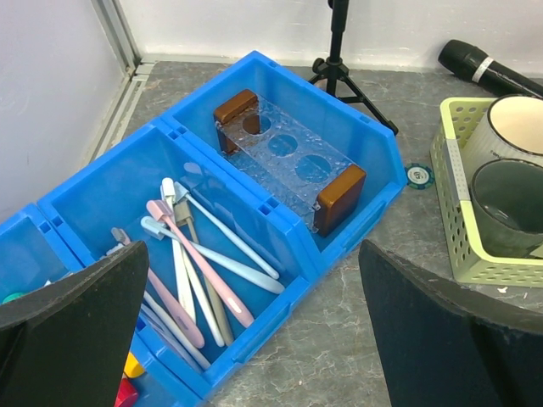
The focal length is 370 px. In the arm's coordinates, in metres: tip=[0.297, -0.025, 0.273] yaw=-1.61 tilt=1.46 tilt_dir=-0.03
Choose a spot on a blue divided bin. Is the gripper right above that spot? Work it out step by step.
Blue divided bin: pixel (20, 256)
Where the gripper would land: (270, 365)
Offset right in the picture ≈ -0.247 m
Offset up in the picture ≈ 0.091 m
Picture right, in the arm's axes = (cos(yaw), sin(yaw)) = (cos(-1.61), sin(-1.61)) = (-0.039, -0.999)
Picture up, in the arm's axes = (-sin(yaw), cos(yaw)) = (0.999, -0.039)
Move = offset right · picture right + offset up · picture up = -0.247 · (-0.039, -0.999) + 0.091 · (0.999, -0.039) = (0.101, 0.243) m
Target = tip + move = (0.297, -0.025) + (0.101, 0.243) = (0.398, 0.218) m
Distance to move = √(0.101² + 0.243²) = 0.263 m
Lined up (within 0.02 m)? 0.263 ≥ 0.02, so no
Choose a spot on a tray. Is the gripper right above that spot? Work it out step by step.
Tray: pixel (478, 267)
Where the gripper would land: (270, 365)
Offset right in the picture ≈ 0.205 m
Offset up in the picture ≈ 0.076 m
Picture right, in the arm's axes = (cos(yaw), sin(yaw)) = (cos(-1.61), sin(-1.61)) = (-0.039, -0.999)
Picture up, in the arm's axes = (-sin(yaw), cos(yaw)) = (0.999, -0.039)
Move = offset right · picture right + offset up · picture up = 0.205 · (-0.039, -0.999) + 0.076 · (0.999, -0.039) = (0.068, -0.208) m
Target = tip + move = (0.297, -0.025) + (0.068, -0.208) = (0.365, -0.233) m
Distance to move = √(0.068² + (-0.208)²) = 0.219 m
Lined up (within 0.02 m)? 0.219 ≥ 0.02, so no
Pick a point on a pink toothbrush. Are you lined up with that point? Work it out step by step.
Pink toothbrush: pixel (158, 208)
Where the gripper would land: (270, 365)
Offset right in the picture ≈ -0.120 m
Offset up in the picture ≈ 0.157 m
Picture right, in the arm's axes = (cos(yaw), sin(yaw)) = (cos(-1.61), sin(-1.61)) = (-0.039, -0.999)
Picture up, in the arm's axes = (-sin(yaw), cos(yaw)) = (0.999, -0.039)
Move = offset right · picture right + offset up · picture up = -0.120 · (-0.039, -0.999) + 0.157 · (0.999, -0.039) = (0.162, 0.114) m
Target = tip + move = (0.297, -0.025) + (0.162, 0.114) = (0.459, 0.089) m
Distance to move = √(0.162² + 0.114²) = 0.198 m
Lined up (within 0.02 m)? 0.198 ≥ 0.02, so no
